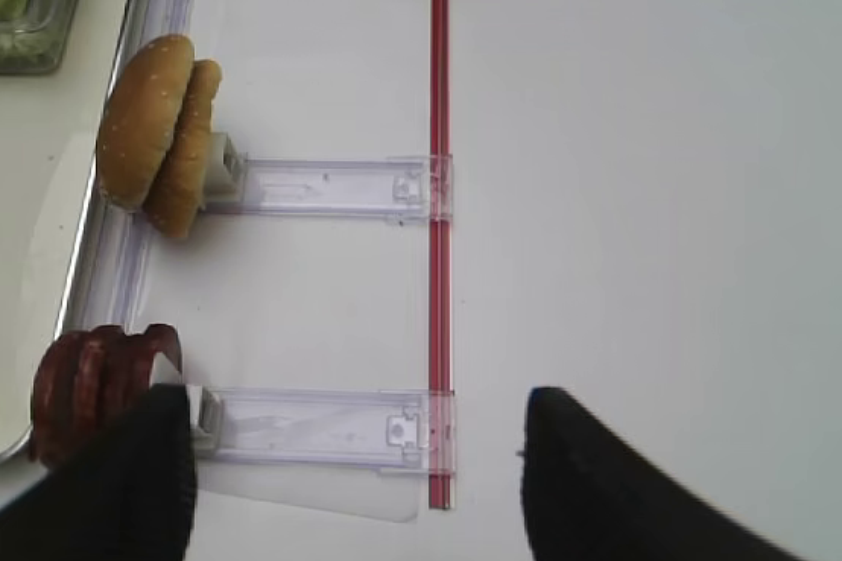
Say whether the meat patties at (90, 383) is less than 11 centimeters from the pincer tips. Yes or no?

No.

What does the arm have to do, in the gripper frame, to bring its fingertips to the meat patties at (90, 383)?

11.0 centimeters left; 9.4 centimeters down; 16.5 centimeters forward.

